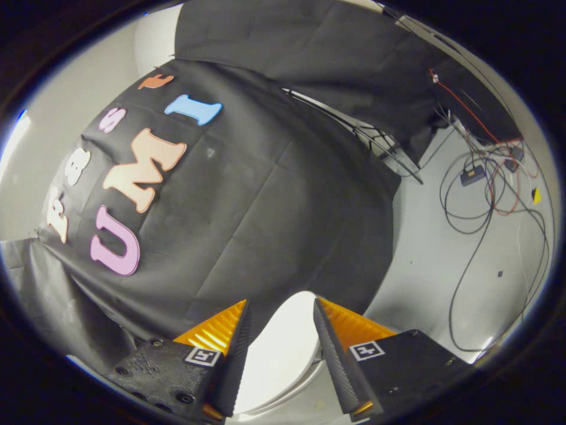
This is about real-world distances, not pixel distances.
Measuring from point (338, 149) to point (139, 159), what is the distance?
839 mm

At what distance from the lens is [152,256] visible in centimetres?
56.3

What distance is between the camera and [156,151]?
62.0cm

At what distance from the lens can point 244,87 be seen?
0.671 m

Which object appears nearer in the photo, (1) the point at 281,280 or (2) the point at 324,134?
(1) the point at 281,280

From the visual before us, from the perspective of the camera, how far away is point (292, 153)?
2.092ft

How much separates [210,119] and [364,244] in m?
0.813

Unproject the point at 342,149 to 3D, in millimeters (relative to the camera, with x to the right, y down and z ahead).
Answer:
(238, -288, 694)

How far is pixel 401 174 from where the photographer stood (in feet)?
2.613

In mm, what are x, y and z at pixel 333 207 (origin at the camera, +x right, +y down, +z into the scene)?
(172, -20, 627)

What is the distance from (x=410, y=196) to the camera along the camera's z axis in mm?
674

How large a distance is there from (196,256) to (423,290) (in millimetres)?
712

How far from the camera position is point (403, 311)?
386 mm

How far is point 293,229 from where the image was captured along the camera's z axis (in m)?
0.600

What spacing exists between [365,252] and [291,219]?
29.5 centimetres

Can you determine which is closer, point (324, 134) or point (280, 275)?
point (280, 275)

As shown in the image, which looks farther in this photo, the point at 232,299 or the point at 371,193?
the point at 371,193
